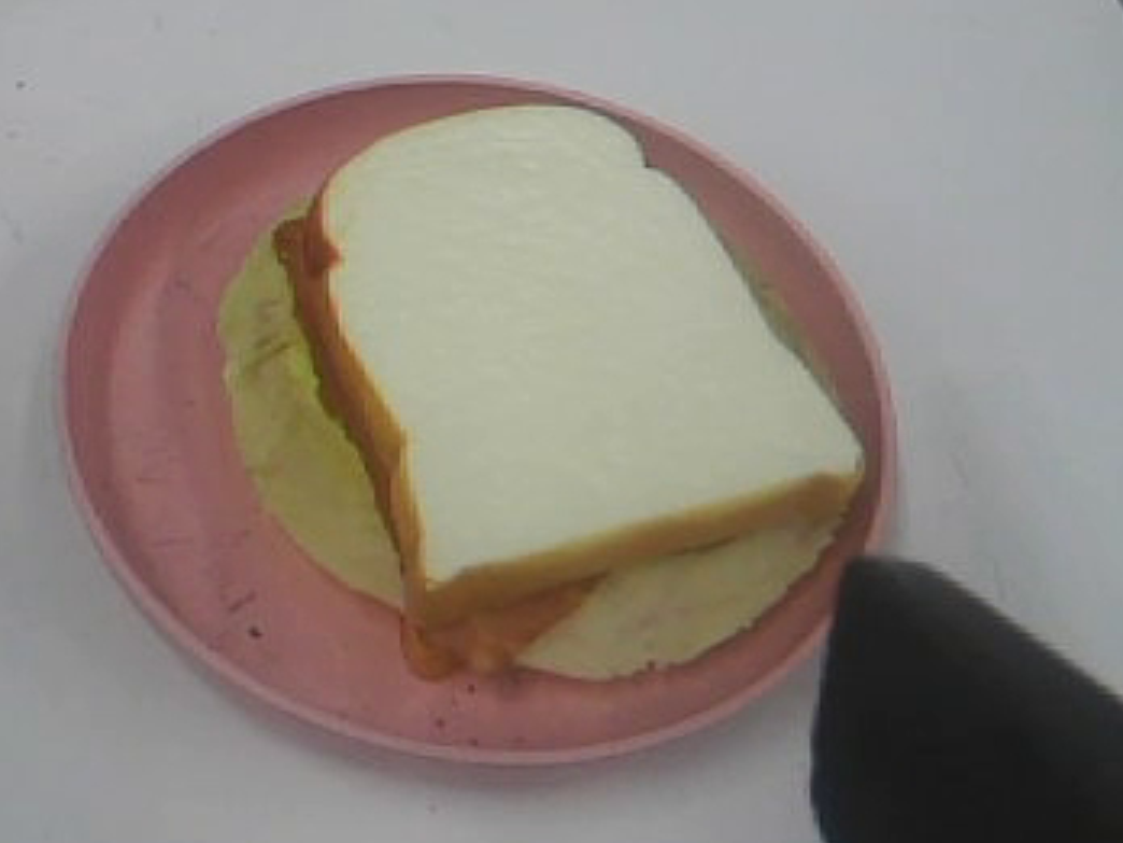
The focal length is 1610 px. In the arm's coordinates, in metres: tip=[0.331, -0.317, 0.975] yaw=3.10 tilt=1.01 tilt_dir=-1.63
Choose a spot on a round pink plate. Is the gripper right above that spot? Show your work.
Round pink plate: pixel (201, 557)
Going straight down, the gripper lands: below the picture
Gap right in the picture ≈ -0.022 m
Gap up in the picture ≈ 0.131 m
Picture right, in the arm's axes = (cos(yaw), sin(yaw)) = (cos(3.10), sin(3.10)) = (-0.999, 0.042)
Picture up, in the arm's axes = (-sin(yaw), cos(yaw)) = (-0.042, -0.999)
Move = gap right × picture right + gap up × picture up = -0.022 × (-0.999, 0.042) + 0.131 × (-0.042, -0.999) = (0.016, -0.132) m
Goal = tip + move = (0.331, -0.317) + (0.016, -0.132) = (0.347, -0.449) m
Distance to move = √(0.016² + (-0.132)²) = 0.133 m
Lined up (within 0.02 m)? 0.133 ≥ 0.02, so no
